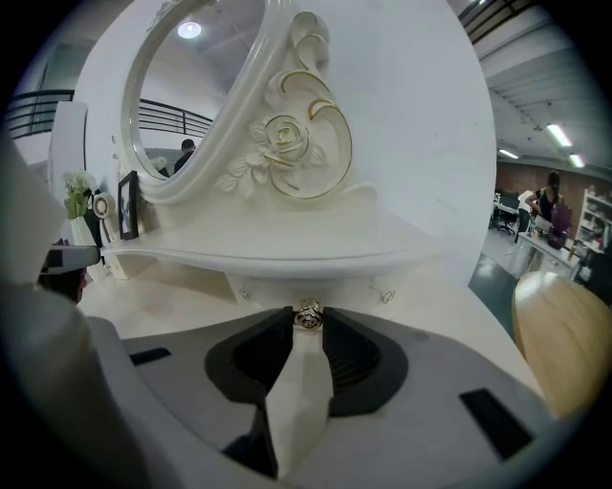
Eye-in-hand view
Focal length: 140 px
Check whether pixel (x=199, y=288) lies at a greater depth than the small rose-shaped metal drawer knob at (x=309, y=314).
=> yes
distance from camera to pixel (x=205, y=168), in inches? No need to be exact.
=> That's 7 in.
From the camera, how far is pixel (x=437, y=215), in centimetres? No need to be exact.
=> The depth is 21 cm.
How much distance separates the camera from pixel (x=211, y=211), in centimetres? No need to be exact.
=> I'd estimate 23 cm.
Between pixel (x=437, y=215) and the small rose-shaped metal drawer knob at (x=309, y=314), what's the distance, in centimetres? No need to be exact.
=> Straight line: 27 cm.
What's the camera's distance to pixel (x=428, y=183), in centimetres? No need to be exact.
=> It's 19 cm away.
